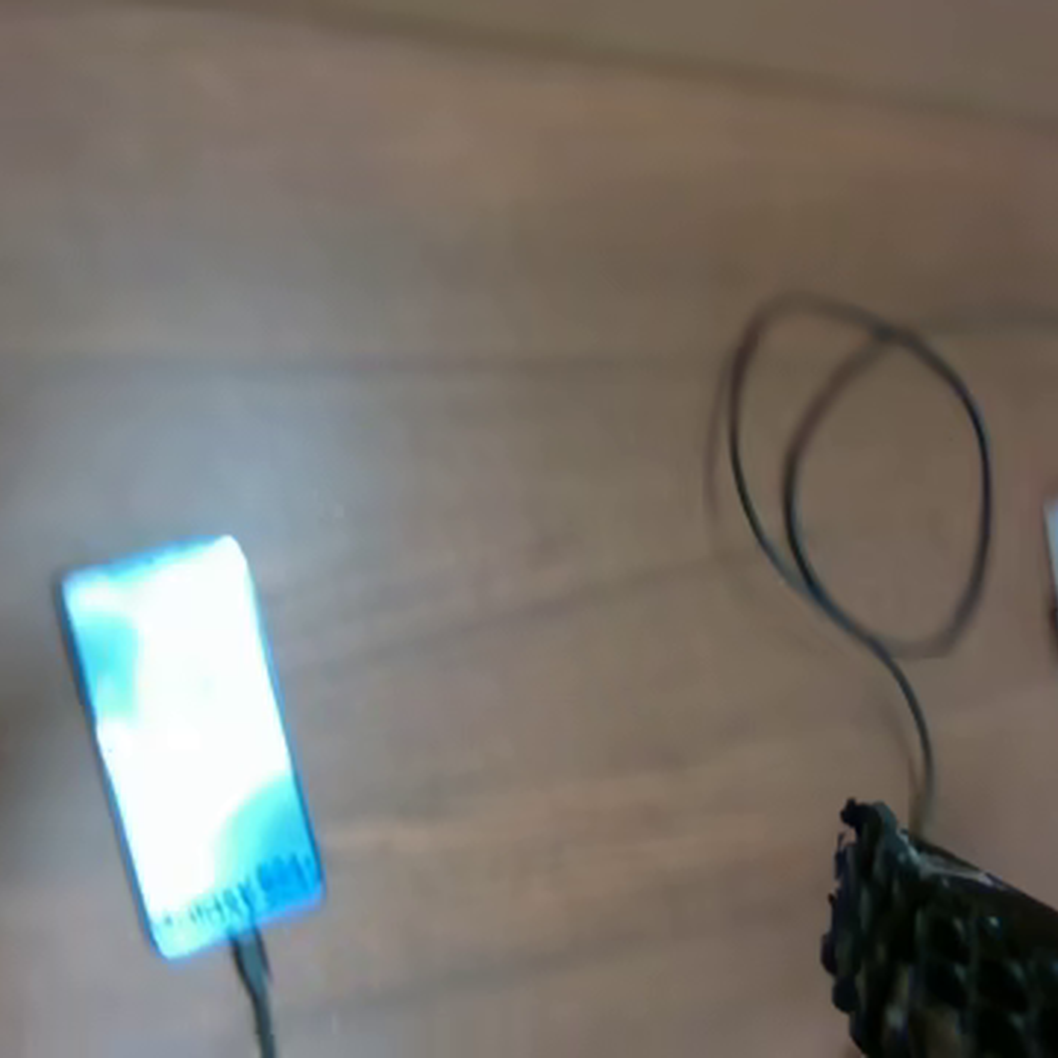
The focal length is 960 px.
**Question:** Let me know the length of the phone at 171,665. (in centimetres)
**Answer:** 16 centimetres

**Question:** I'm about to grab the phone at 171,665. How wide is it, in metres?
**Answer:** 0.07 metres

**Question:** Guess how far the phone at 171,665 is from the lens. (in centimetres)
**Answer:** 39 centimetres

